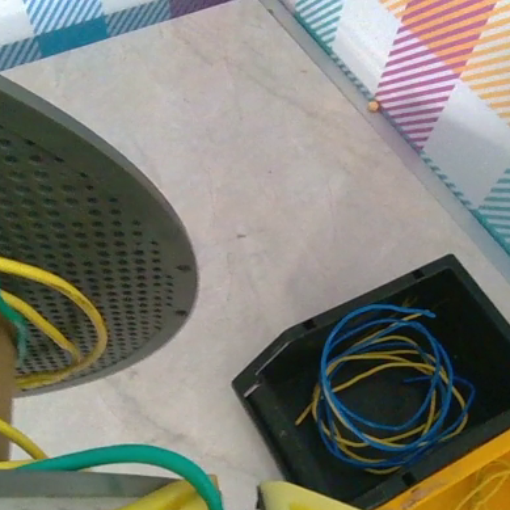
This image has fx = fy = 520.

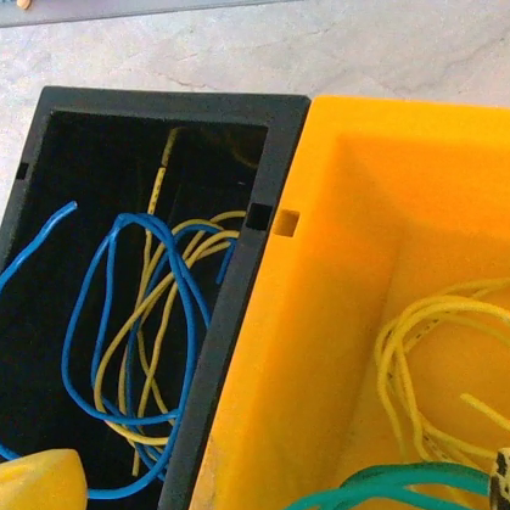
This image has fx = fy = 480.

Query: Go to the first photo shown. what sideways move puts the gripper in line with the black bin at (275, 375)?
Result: 26 mm to the right
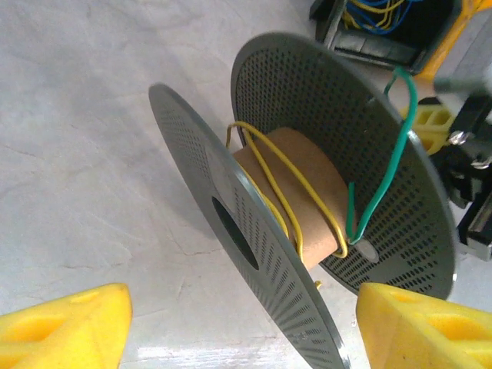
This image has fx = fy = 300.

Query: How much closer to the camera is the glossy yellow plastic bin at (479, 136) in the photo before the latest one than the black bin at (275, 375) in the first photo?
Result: 274 mm
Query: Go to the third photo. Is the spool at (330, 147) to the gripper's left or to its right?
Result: right
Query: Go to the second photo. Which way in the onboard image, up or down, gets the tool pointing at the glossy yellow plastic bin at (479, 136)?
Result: up
